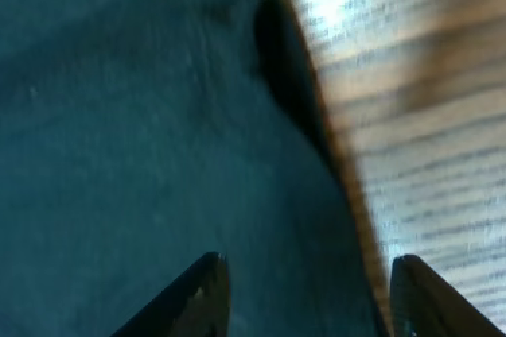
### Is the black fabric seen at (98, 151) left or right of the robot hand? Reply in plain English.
With the gripper as reference, the black fabric seen at (98, 151) sits to the left.

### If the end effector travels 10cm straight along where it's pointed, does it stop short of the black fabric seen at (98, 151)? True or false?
false

